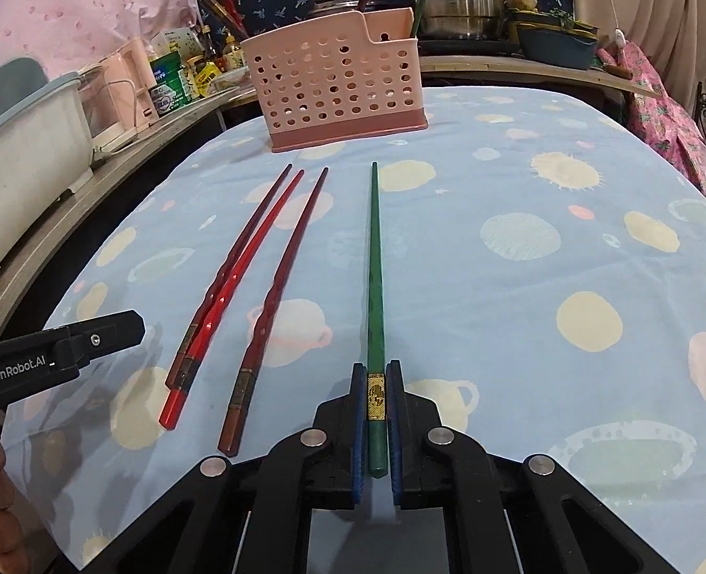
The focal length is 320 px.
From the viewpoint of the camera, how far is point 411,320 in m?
0.146

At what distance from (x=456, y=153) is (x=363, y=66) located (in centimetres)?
13.7

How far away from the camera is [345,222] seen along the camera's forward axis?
213mm

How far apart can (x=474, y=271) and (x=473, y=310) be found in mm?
26

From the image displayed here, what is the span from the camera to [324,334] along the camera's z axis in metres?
0.151

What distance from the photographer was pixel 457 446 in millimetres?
67

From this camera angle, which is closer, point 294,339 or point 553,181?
point 294,339

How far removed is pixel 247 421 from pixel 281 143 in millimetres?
324

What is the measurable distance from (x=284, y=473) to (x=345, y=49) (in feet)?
1.154

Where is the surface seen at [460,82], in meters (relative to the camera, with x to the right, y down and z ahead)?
(0.233, -0.464, 0.597)

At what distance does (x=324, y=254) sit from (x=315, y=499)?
149mm

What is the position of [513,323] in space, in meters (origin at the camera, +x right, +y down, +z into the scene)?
(0.071, 0.016, 0.132)

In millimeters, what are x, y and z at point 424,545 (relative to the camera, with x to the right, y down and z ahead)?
(21, 84, 78)

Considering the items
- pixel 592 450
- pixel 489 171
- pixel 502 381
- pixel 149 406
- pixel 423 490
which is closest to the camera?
pixel 423 490

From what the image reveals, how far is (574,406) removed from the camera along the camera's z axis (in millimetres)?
97

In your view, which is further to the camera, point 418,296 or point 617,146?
point 617,146

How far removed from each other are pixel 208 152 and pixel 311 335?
0.428 meters

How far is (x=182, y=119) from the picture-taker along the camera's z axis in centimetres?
46.4

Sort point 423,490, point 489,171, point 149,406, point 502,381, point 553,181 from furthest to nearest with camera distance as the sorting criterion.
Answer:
point 489,171 > point 553,181 > point 149,406 > point 502,381 > point 423,490

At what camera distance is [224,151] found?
16.72 inches

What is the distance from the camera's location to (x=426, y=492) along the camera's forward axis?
0.193ft

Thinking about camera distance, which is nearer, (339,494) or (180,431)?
(339,494)

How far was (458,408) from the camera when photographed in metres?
0.112
